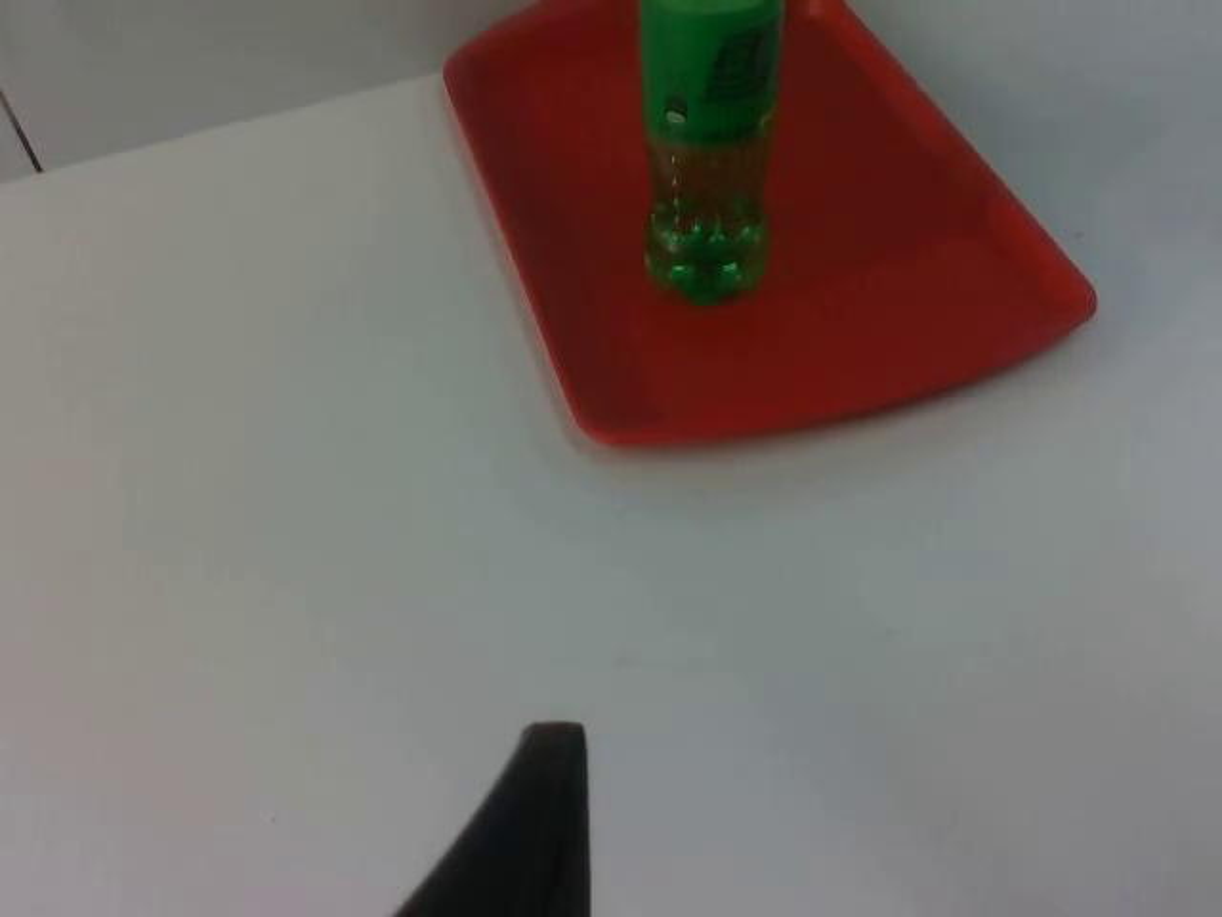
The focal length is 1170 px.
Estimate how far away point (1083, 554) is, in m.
0.482
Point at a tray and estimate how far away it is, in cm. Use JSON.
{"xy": [900, 249], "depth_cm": 60.5}
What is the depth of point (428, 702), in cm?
45.4
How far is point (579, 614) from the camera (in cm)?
47.6
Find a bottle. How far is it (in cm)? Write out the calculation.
Pixel: (713, 172)
Edge pixels: (650, 152), (768, 152)
Span in the image = 768 − 650 = 118 px
True span ≈ 5.4 cm
Distance = focal length × true span / span in the image = 1170 × 5.4 / 118 = 53.5 cm
